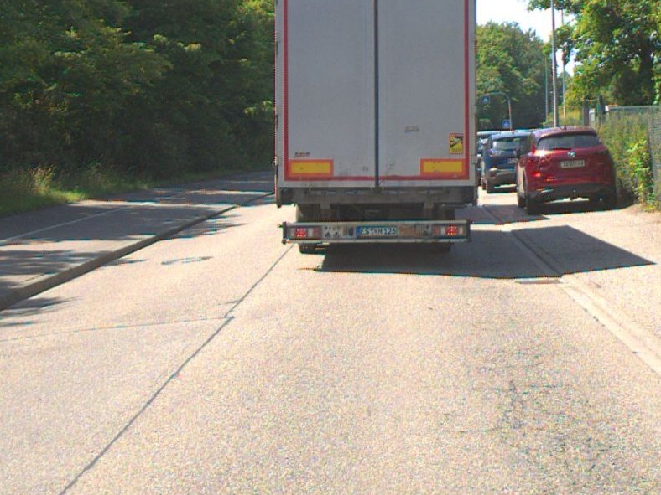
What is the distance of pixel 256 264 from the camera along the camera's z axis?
1849 cm

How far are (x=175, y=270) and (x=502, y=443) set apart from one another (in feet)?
40.0

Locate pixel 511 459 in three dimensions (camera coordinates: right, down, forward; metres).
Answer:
(0.89, 1.00, 6.71)

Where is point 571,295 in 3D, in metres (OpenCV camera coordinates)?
(2.56, 0.49, 14.31)

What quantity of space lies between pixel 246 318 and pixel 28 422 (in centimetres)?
431

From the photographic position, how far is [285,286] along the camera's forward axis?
15.2 m

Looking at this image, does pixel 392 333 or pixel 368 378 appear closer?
pixel 368 378

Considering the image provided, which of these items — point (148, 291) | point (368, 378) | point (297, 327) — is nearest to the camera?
point (368, 378)

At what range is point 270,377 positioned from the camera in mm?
9068

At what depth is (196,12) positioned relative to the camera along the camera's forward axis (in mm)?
50806

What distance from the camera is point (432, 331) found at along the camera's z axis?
11.3 metres

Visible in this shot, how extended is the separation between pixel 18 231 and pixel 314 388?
19.2m

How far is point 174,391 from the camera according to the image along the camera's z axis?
28.4 feet

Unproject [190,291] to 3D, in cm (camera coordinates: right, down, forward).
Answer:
(-155, 47, 1535)

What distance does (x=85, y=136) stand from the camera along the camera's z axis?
4977 centimetres

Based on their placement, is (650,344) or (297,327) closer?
(650,344)

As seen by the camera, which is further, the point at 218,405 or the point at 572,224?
the point at 572,224

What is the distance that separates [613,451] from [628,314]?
18.0 feet

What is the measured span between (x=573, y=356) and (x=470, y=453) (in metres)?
3.44

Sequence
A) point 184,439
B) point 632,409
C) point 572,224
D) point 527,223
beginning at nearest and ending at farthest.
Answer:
point 184,439 < point 632,409 < point 572,224 < point 527,223

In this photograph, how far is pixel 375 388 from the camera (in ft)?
28.4

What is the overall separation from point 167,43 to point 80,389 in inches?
1595

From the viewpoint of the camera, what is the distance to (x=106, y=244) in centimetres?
2367
